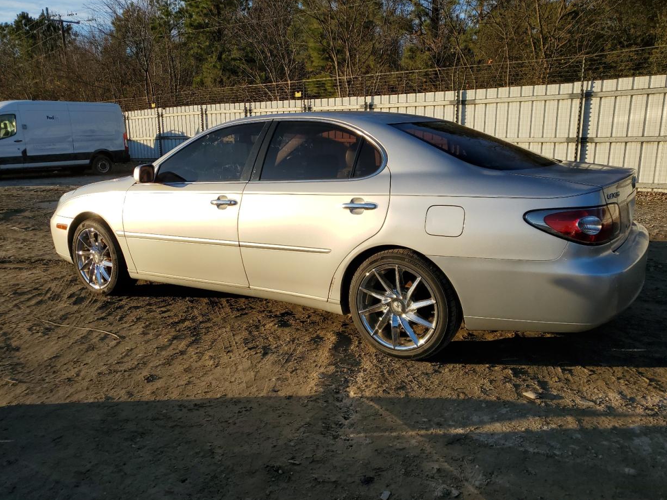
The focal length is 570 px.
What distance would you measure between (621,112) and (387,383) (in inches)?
374

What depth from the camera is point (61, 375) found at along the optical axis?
3608mm

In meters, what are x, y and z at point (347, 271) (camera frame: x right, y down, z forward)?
(0.10, 0.14, 3.81)

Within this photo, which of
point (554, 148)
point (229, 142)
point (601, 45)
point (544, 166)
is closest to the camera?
point (544, 166)

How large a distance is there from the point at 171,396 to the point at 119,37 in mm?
33063

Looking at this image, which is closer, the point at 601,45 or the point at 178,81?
the point at 601,45

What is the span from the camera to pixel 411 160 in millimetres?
3630

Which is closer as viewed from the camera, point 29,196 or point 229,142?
point 229,142

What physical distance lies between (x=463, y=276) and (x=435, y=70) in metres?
12.6

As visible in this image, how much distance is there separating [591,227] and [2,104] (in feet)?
58.3

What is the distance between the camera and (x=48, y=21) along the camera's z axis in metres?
43.0

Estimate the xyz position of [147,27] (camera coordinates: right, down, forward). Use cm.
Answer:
(-1019, -1221, 3145)

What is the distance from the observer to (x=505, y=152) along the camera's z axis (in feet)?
13.1

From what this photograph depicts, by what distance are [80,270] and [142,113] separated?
18.3 meters

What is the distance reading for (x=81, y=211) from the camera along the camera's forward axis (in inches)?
207

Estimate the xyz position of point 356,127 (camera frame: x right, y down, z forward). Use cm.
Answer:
(16, -84, 393)

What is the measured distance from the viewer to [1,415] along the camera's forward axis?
10.2 ft

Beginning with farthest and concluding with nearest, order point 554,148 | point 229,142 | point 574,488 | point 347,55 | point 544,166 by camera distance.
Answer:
1. point 347,55
2. point 554,148
3. point 229,142
4. point 544,166
5. point 574,488

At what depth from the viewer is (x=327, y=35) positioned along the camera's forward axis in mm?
23878

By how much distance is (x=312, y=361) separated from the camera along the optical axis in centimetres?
375

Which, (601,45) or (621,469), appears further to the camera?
(601,45)

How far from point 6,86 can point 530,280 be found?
4128cm

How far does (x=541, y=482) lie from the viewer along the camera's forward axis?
95.3 inches
